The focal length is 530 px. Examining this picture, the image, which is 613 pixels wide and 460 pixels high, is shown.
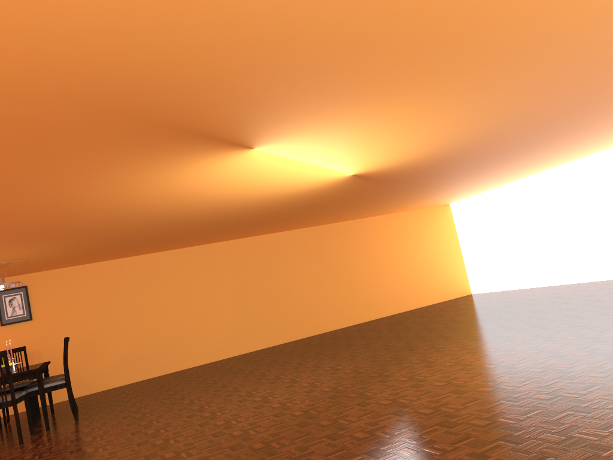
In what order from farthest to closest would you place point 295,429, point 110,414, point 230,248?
point 230,248, point 110,414, point 295,429

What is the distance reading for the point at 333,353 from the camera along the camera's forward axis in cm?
594

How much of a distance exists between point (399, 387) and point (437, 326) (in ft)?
9.49

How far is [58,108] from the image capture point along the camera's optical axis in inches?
85.0

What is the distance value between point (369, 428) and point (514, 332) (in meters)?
2.51

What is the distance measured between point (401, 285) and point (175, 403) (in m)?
5.26

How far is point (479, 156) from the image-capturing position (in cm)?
542

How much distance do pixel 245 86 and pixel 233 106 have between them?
0.23 metres

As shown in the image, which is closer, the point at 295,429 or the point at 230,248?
the point at 295,429

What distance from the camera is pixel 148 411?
15.6ft

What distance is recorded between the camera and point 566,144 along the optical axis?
230 inches

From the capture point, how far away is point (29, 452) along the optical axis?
408 cm

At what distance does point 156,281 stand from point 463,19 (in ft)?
20.8

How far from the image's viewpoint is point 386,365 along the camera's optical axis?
14.7ft

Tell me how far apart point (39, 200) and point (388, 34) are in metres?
2.56

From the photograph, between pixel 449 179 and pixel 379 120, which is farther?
pixel 449 179

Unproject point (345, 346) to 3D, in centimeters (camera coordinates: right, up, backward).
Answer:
(46, -138, -629)

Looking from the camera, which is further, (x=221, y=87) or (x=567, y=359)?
(x=567, y=359)

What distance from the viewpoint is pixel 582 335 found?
13.2ft

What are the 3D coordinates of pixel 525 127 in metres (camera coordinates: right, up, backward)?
(1.86, 0.87, -4.52)

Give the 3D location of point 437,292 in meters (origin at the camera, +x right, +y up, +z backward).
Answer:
(2.34, -1.12, -9.49)

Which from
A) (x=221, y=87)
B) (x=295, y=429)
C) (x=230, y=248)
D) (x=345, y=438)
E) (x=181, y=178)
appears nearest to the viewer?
(x=221, y=87)

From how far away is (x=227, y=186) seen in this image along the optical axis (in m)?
4.30
